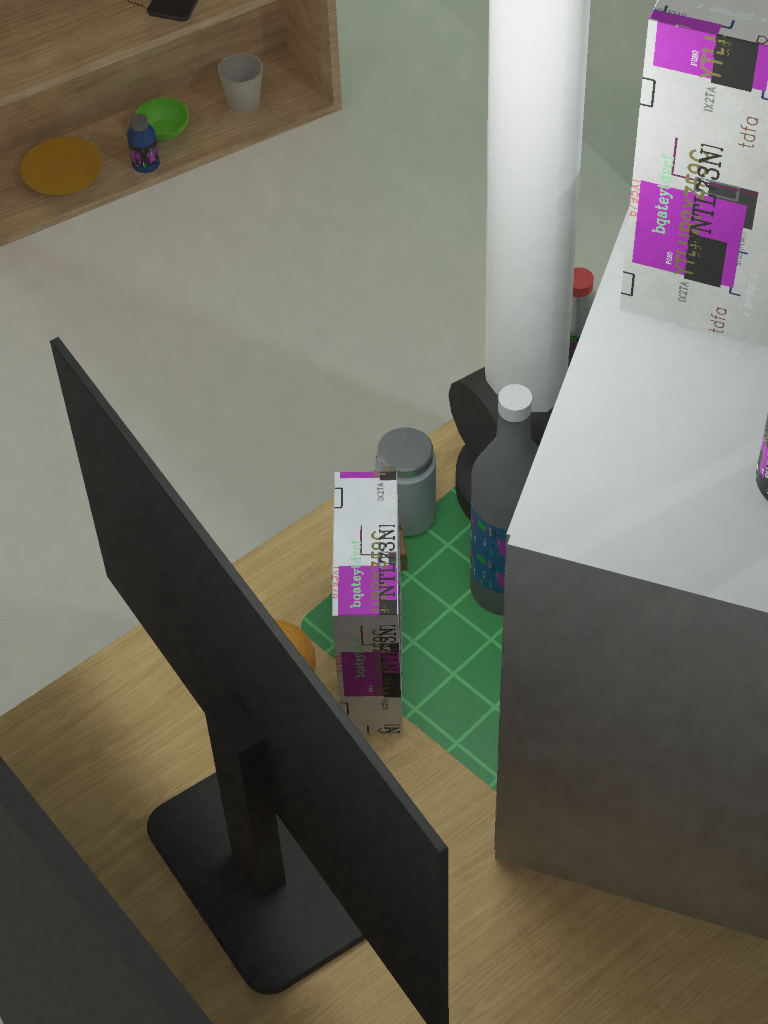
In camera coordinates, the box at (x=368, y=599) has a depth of 181 cm.
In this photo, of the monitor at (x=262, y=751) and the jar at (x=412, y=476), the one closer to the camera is the monitor.
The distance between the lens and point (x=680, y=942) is 184 cm.
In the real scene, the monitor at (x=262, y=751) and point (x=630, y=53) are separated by 241 cm, point to point.
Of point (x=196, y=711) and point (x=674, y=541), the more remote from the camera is point (x=196, y=711).
